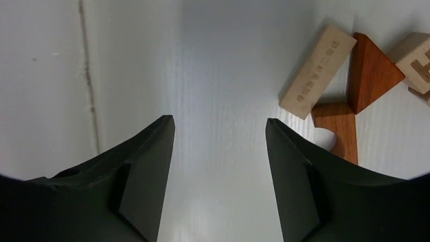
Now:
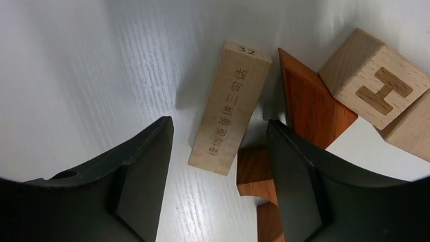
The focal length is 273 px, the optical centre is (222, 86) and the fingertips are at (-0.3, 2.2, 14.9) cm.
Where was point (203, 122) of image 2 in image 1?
[299, 74]
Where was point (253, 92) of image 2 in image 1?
[340, 58]
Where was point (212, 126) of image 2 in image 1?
[305, 78]
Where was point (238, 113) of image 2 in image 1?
[326, 71]
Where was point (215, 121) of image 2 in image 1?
[308, 75]
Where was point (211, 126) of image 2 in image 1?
[304, 79]
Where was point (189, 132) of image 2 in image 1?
[284, 82]
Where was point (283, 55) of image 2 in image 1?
[363, 39]
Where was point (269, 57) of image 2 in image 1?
[354, 38]
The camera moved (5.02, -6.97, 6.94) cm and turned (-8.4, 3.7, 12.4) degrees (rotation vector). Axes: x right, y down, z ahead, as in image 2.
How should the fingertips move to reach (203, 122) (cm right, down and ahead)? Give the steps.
In image 1: (299, 74)
Lens distortion: small
Without the rotation = (299, 74) rotated by (8.4, -3.7, -12.4) degrees = (273, 20)
Shift in y = 20 - 122 = -102 px
Pixels from centre = 20 - 86 = -66 px
Depth = (focal length * move down - pixels from centre * move ahead) / shift = (273 * (-6.97) - (-66) * 6.94) / (-102) = (-1902.81 - (-458.04)) / (-102) = -1444.77 / (-102) = 14.2 cm
Right of the camera = (x - centre x) * depth / focal length = (203 - 222) * 14.2 / 273 = -1.0 cm
Down from the camera = (y - centre y) * depth / focal length = (122 - 86) * 14.2 / 273 = 1.9 cm
Offset = (right, down, depth) - fingertips = (-1.0, 1.9, 14.2) - (-0.3, 2.2, 14.9) = (-0.7, -0.3, -0.7) cm
Would closing now pinch that exact spot? yes
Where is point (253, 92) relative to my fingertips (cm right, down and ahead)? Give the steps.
In image 1: (340, 58)
Lens distortion: small
Without the rotation = (340, 58) rotated by (8.4, -3.7, -12.4) degrees = (310, -5)
Shift in y = -5 - 92 = -97 px
Pixels from centre = -5 - 86 = -91 px
Depth = (focal length * move down - pixels from centre * move ahead) / shift = (273 * (-6.97) - (-91) * 6.94) / (-97) = (-1902.81 - (-631.54)) / (-97) = -1271.27 / (-97) = 13.1 cm
Right of the camera = (x - centre x) * depth / focal length = (253 - 222) * 13.1 / 273 = 1.5 cm
Down from the camera = (y - centre y) * depth / focal length = (92 - 86) * 13.1 / 273 = 0.3 cm
Offset = (right, down, depth) - fingertips = (1.5, 0.3, 13.1) - (-0.3, 2.2, 14.9) = (1.8, -1.9, -1.8) cm
Would closing now pinch that exact spot? no
